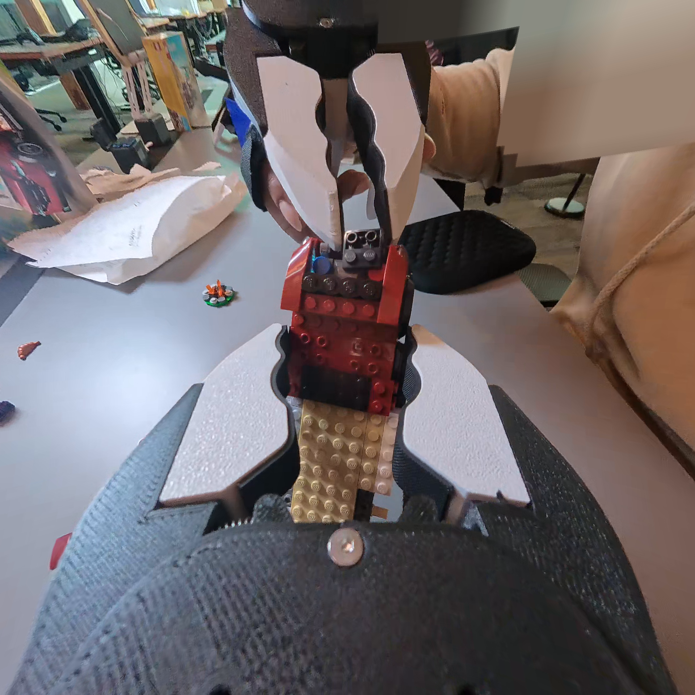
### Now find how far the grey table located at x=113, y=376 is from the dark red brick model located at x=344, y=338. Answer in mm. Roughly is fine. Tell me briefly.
About 249mm.

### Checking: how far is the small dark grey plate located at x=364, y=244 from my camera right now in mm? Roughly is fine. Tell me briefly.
120mm from the camera.

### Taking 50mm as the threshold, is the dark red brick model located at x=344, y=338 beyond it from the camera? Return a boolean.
true

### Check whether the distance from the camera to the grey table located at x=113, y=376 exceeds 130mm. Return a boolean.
true

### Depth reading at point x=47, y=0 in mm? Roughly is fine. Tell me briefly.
About 3736mm from the camera.

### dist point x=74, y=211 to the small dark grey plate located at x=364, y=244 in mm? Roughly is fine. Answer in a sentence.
It's about 542mm.

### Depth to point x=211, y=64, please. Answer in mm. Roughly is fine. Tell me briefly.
702mm.

